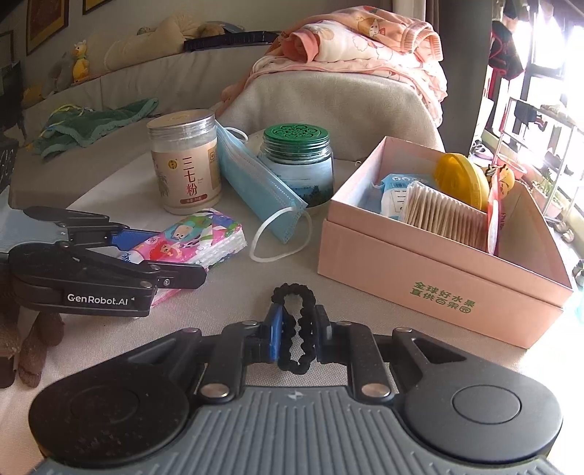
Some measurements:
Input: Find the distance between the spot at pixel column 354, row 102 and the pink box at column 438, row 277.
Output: Just about 27.9 cm.
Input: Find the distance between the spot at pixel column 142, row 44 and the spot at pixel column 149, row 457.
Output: Just about 134.6 cm.
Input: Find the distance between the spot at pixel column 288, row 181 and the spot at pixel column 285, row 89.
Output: Just about 19.6 cm.
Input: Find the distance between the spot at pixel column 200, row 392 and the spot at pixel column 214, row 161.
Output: Just about 25.6 cm.
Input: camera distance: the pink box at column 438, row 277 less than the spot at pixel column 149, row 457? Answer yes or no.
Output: No.
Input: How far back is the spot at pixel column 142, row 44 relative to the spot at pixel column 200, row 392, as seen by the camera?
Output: That's about 74.3 cm.
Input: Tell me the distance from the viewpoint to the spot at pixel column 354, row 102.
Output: 33.5 cm or so.
